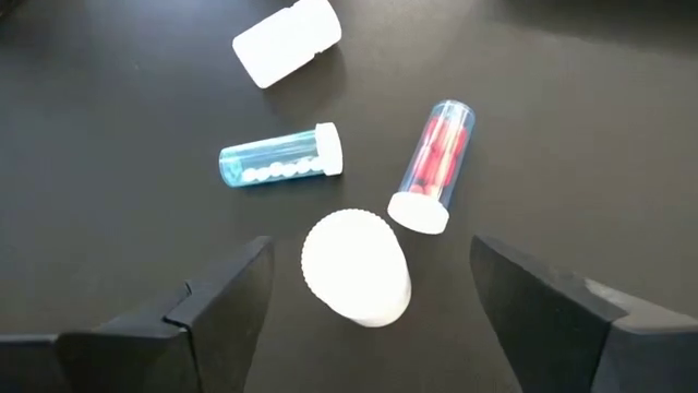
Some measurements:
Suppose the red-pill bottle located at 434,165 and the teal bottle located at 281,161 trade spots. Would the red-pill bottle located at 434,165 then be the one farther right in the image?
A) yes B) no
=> B
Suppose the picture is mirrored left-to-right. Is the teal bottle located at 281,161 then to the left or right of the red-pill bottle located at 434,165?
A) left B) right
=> B
